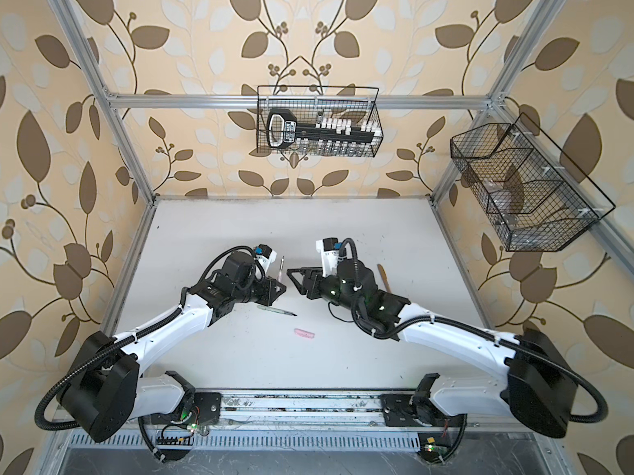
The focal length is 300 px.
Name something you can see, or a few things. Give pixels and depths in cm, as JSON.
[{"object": "pink pen cap", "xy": [301, 332], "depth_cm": 87.6}]
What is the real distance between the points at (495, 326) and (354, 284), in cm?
67.2
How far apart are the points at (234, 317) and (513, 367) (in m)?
0.673
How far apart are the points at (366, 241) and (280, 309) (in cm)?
41.0
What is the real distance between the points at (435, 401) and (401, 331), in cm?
21.1
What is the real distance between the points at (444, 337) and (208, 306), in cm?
41.9
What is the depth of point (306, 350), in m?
0.860
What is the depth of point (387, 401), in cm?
76.1
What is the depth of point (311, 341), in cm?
87.0
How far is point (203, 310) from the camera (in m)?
0.567
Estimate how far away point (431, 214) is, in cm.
117.5
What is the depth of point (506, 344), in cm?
44.3
